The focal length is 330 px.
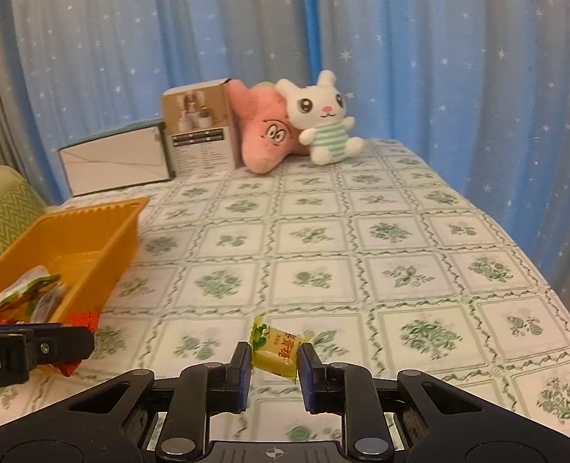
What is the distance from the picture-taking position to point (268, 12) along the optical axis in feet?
2.235

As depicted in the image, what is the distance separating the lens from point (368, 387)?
0.078 metres

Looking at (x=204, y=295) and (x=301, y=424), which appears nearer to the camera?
(x=301, y=424)

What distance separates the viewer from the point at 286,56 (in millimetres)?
729

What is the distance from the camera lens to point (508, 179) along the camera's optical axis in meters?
0.748

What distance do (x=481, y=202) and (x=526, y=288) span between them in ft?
2.079

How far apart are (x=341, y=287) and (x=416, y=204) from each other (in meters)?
0.213

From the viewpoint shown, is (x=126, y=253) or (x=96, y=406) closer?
(x=96, y=406)

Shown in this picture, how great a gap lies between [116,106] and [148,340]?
99.2 centimetres

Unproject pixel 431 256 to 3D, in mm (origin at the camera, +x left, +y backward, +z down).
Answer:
(-168, -353, 25)

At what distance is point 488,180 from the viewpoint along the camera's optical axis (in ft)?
2.586

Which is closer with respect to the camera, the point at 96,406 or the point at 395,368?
the point at 96,406

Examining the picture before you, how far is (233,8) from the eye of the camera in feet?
2.455

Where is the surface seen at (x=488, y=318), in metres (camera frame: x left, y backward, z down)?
(-0.191, -0.259, 0.075)

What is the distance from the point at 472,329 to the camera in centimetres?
25.1

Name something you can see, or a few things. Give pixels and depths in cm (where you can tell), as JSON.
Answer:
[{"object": "yellow candy", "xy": [275, 353], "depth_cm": 14.1}, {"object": "red packet", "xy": [83, 319]}]

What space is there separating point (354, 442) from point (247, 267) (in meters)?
0.318

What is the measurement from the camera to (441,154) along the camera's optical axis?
32.41 inches
